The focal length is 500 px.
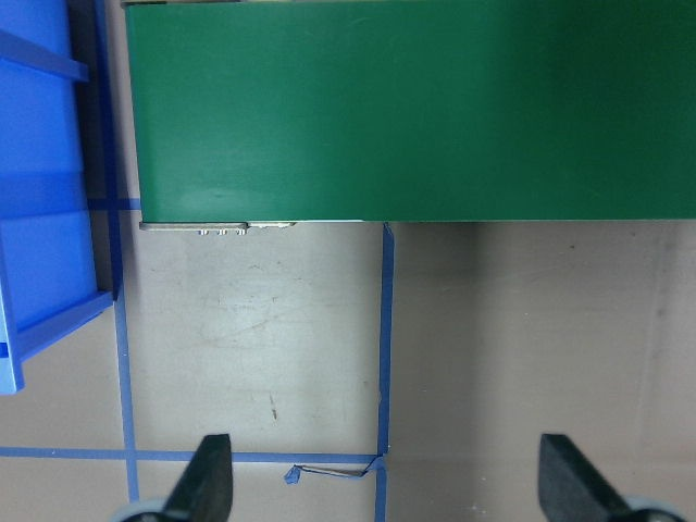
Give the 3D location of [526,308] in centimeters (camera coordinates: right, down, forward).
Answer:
(15.6, 4.0, 44.9)

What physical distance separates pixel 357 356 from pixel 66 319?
0.237m

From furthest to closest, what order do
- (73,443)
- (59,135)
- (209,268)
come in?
1. (73,443)
2. (209,268)
3. (59,135)

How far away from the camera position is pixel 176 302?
0.450m

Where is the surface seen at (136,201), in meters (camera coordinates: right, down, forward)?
(-0.184, -0.053, 0.433)

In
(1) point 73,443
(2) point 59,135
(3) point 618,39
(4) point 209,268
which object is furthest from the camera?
(1) point 73,443

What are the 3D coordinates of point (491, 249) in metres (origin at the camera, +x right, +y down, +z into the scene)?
(0.122, -0.012, 0.439)

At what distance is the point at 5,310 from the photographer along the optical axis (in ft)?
1.017

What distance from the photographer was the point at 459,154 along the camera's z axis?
35.7cm

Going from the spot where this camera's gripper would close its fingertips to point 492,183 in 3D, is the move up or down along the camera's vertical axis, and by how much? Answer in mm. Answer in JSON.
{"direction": "up", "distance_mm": 114}

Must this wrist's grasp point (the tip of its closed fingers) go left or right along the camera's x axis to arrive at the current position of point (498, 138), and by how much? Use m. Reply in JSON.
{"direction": "right", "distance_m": 0.091}

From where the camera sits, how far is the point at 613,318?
0.449 m

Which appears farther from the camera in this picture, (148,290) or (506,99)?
(148,290)

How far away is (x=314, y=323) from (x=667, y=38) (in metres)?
0.342

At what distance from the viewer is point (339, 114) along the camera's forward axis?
1.158 ft

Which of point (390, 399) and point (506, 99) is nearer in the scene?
point (506, 99)

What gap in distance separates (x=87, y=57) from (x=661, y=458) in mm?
623

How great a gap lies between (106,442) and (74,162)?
26.0 centimetres

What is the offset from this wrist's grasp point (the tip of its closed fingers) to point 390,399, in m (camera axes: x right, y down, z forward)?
(0.025, 0.069, 0.306)

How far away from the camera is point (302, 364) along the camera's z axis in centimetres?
46.1

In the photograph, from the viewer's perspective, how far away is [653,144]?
0.354m

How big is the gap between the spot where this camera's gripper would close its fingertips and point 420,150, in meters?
0.242

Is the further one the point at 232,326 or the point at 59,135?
the point at 232,326

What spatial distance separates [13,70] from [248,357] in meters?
0.281

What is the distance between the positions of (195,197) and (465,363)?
0.901 feet

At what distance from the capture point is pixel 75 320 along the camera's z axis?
1.277ft

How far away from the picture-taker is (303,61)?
0.347 meters
